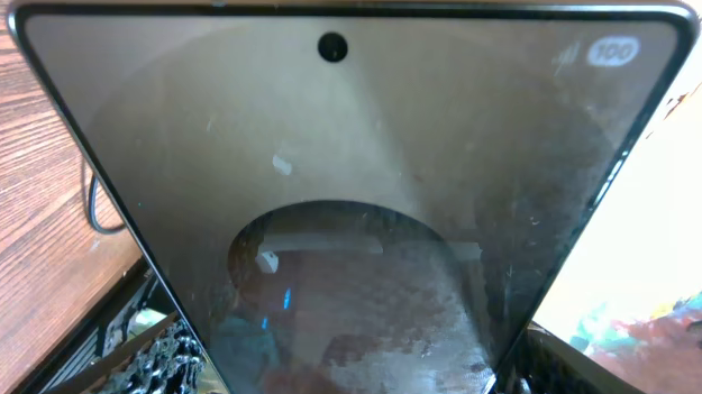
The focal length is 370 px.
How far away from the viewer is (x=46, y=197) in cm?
25.4

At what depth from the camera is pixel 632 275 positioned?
1122 millimetres

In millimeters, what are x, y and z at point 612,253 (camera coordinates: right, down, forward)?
(789, 169, 1082)

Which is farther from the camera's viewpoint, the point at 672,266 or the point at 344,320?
the point at 672,266

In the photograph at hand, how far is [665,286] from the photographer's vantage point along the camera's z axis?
113.2 centimetres

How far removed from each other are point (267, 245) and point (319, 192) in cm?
1.7

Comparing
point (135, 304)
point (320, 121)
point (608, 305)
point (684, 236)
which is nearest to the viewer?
point (320, 121)

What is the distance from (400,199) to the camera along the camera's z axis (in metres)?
0.061

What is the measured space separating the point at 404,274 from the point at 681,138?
45.37 inches

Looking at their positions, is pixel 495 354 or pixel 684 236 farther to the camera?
pixel 684 236

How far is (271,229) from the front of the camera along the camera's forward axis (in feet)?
0.220

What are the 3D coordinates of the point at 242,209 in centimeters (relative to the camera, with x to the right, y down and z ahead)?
(-1.9, 0.2, 6.4)

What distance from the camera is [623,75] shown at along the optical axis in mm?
46

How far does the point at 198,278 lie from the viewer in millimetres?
76

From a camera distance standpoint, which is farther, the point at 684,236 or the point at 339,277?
the point at 684,236

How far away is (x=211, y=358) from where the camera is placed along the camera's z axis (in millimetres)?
95

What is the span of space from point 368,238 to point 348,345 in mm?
37

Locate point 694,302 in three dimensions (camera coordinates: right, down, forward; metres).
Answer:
(1.104, 0.339, 1.149)

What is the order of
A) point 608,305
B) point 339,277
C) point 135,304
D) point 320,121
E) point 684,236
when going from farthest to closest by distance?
point 608,305, point 684,236, point 135,304, point 339,277, point 320,121

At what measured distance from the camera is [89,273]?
36.6 cm

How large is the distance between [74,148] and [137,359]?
0.256 m

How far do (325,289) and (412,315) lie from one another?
0.021 meters

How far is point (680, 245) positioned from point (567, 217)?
136.0 centimetres
